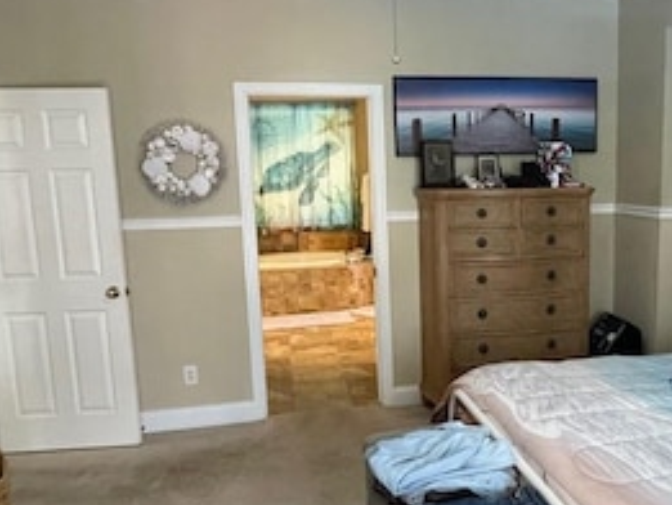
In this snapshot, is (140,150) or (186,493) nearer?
(186,493)

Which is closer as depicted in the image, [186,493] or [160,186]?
[186,493]

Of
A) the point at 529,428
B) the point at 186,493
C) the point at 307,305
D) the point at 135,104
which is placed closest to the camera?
the point at 529,428

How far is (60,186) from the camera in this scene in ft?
13.7

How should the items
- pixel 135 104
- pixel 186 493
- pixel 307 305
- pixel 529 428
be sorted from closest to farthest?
pixel 529 428 → pixel 186 493 → pixel 135 104 → pixel 307 305

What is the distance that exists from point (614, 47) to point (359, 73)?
1.78 metres

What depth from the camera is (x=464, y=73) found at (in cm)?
433

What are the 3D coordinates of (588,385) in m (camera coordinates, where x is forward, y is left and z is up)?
(2.42, -0.99, -0.52)

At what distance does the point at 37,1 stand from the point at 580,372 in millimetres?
3573

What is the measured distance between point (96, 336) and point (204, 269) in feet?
2.34

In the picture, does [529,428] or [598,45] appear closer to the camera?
[529,428]

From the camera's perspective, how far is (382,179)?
171 inches

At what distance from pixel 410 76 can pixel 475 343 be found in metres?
1.77

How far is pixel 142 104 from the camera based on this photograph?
167 inches

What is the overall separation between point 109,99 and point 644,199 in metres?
3.33

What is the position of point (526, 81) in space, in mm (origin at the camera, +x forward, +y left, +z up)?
(4295, -1300, 1142)

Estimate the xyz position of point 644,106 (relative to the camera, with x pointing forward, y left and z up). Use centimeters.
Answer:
(401, -202, 95)

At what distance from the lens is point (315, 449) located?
3.97 metres

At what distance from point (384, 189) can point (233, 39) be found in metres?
1.27

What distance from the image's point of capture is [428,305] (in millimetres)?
4226

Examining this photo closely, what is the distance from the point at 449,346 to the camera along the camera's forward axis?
3.95 m

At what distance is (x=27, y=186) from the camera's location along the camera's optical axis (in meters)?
4.18

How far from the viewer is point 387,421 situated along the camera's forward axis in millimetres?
4268
